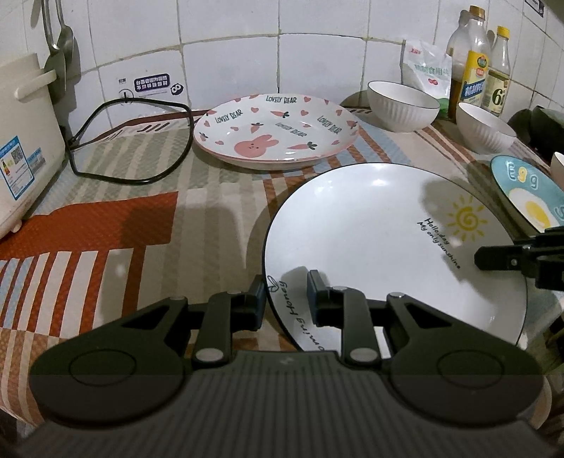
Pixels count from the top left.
[INFO] pixel (114, 245) depth from viewpoint: 201 millimeters.
[INFO] 3D dist pixel (392, 141) to pixel (376, 238): 198 millimeters.
[INFO] estimated 3D distance, pixel (458, 43) to pixel (229, 197): 507 millimeters.
[INFO] pixel (229, 197) z distance from camera: 248 millimeters.
